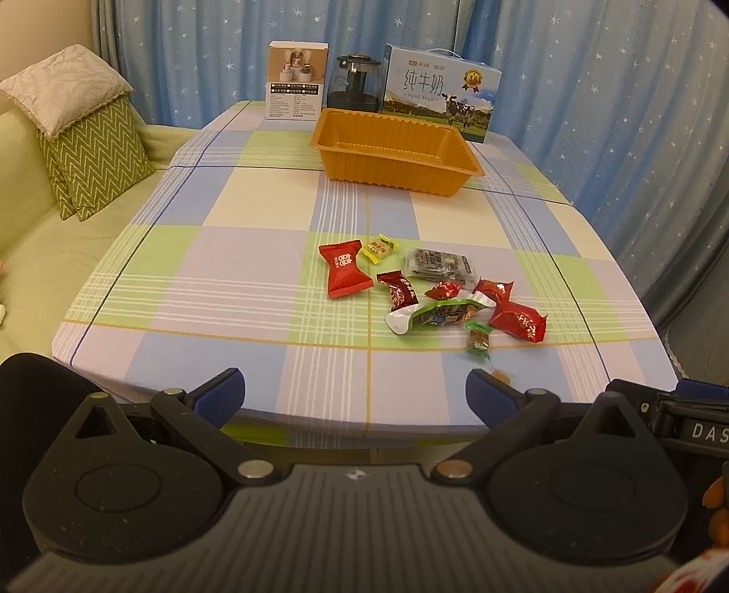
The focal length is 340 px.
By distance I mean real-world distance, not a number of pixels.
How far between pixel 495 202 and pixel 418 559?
2.009 ft

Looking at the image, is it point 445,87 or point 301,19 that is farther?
point 301,19

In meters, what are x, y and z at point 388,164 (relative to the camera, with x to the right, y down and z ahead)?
(0.050, -0.186, 0.490)

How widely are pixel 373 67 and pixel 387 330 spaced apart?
0.643 m

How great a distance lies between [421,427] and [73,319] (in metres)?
0.388

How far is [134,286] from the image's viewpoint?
0.334m

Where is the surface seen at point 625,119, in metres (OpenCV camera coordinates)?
(0.886, -0.552, 0.745)

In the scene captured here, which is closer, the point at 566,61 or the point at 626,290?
the point at 626,290

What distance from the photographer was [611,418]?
7.0cm

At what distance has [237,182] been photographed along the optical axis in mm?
506

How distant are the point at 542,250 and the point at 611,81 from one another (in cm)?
76.1

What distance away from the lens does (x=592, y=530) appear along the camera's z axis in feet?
0.114

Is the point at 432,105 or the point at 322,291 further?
the point at 432,105

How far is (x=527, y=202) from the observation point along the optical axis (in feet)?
1.923

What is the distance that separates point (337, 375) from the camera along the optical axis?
298 millimetres

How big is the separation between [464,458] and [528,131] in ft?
3.625

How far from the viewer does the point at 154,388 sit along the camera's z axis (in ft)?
0.848

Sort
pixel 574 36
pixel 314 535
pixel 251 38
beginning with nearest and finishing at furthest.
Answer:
pixel 314 535
pixel 574 36
pixel 251 38

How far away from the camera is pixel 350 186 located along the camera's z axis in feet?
1.746

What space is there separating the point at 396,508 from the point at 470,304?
31.8 cm

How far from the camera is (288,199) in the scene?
1.595 feet

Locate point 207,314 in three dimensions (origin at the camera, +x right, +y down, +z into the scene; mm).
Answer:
(-152, 27, 325)

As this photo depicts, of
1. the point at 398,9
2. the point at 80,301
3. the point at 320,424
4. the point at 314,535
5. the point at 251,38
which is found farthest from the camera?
the point at 251,38
